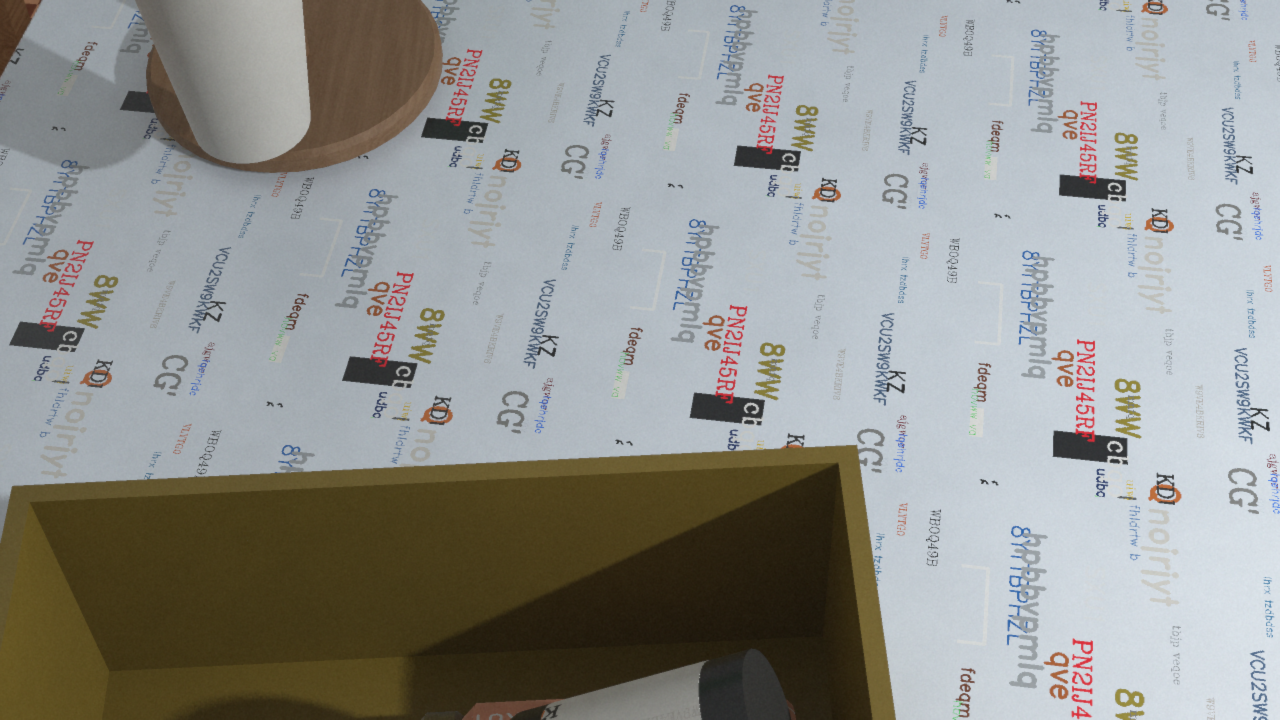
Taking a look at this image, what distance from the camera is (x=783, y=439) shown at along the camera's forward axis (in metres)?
0.83

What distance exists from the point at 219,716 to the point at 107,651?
5.1cm

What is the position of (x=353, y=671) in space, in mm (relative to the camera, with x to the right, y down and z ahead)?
(-114, 124, 763)

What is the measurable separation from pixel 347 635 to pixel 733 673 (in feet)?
0.68

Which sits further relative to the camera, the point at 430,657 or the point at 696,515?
the point at 430,657

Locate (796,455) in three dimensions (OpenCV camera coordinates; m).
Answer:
(0.055, 0.034, 0.680)

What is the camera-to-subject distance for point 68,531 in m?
0.69

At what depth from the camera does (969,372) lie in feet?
2.81

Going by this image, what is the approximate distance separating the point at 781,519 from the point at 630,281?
0.22 m

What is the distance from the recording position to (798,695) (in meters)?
0.75

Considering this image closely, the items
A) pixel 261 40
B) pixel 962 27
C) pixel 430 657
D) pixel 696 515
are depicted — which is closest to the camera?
pixel 696 515

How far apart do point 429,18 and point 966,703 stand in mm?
462

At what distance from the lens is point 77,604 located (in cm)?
72.7

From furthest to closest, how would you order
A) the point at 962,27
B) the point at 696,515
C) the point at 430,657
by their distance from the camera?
the point at 962,27
the point at 430,657
the point at 696,515

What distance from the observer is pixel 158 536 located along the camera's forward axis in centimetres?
69.5

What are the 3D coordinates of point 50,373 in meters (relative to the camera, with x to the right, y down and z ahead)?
(-0.267, 0.006, 0.869)

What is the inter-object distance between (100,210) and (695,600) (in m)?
0.38

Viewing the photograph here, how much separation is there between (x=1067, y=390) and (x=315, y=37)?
1.387 ft

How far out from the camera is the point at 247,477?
680 mm

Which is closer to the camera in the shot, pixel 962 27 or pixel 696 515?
pixel 696 515

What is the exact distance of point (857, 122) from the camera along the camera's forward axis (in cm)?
95.8

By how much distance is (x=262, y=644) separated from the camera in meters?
0.76

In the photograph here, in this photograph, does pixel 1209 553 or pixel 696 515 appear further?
pixel 1209 553
